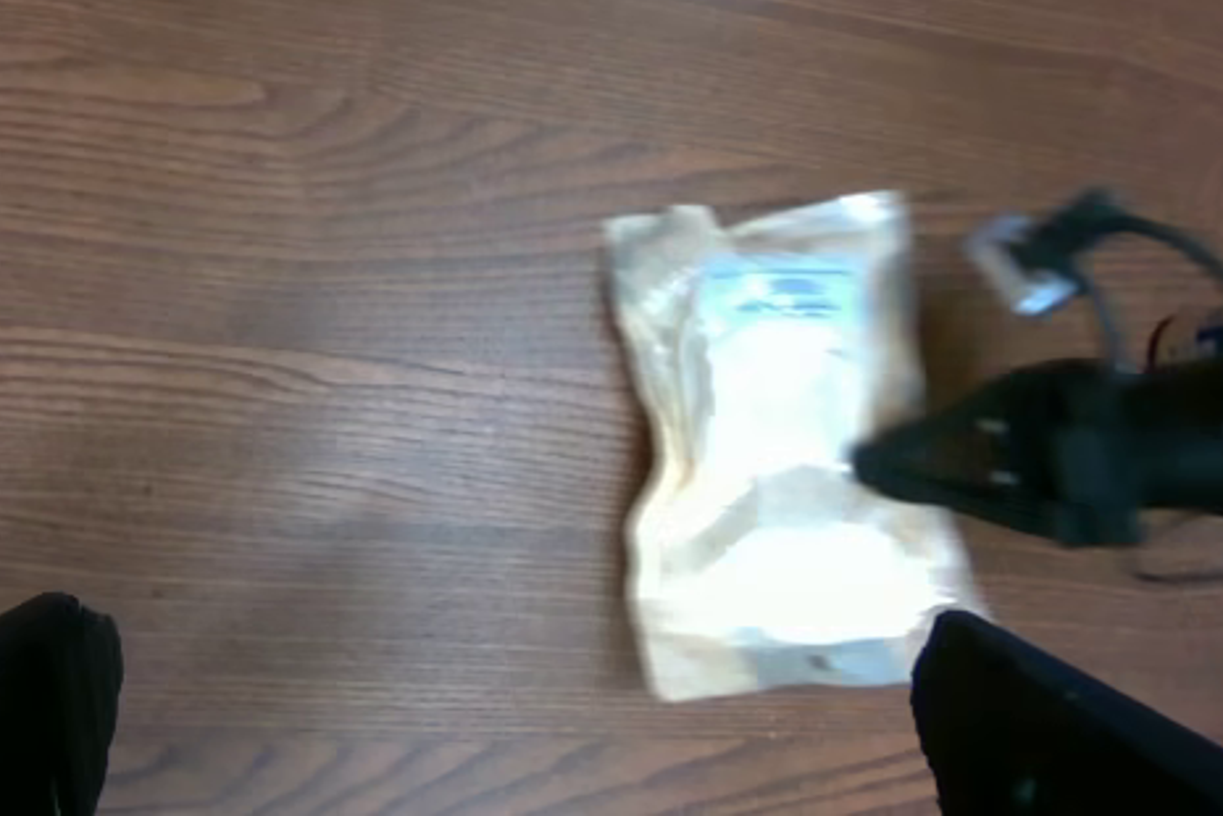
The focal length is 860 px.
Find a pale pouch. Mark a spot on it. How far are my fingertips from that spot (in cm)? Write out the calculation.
Where the fingertips would meet: at (500, 647), depth ≈ 9.5 cm
Pale pouch: at (800, 575), depth ≈ 39.0 cm
Forward = object depth - fingertip depth = 39.0 - 9.5 = 29.5 cm
Right of the fingertips ≈ 13.4 cm
Down from the fingertips ≈ 7.2 cm
Total distance = √(forward² + right² + down²) = √(29.5² + 13.4² + 7.2²) = 33.2 cm
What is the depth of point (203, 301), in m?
0.37
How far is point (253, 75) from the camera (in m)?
0.39
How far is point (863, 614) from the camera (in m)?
0.40
